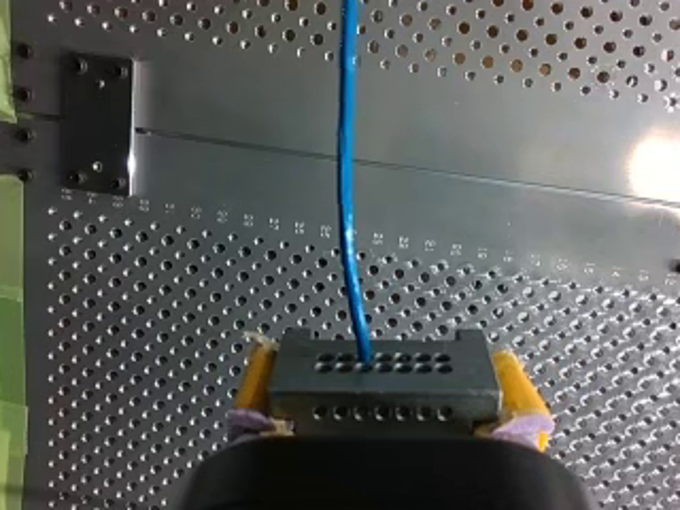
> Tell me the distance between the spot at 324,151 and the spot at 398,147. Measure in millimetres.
About 55 millimetres.
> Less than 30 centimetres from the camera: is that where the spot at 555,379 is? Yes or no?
No
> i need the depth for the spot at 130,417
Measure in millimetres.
543 millimetres.
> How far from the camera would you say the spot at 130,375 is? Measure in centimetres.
That's 53.4 centimetres.
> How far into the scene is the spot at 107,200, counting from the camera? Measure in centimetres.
The camera is 50.1 centimetres from the spot at 107,200.
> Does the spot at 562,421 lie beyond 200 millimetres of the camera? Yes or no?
Yes
